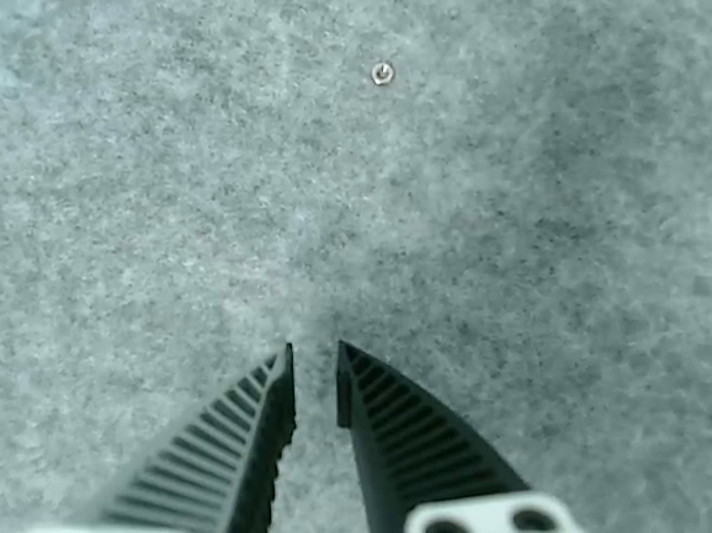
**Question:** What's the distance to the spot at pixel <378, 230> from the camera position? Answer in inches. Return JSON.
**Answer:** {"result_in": 5.8}

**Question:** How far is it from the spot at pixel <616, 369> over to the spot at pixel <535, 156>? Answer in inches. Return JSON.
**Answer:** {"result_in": 2.4}

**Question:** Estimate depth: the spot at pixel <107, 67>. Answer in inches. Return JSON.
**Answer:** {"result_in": 5.6}

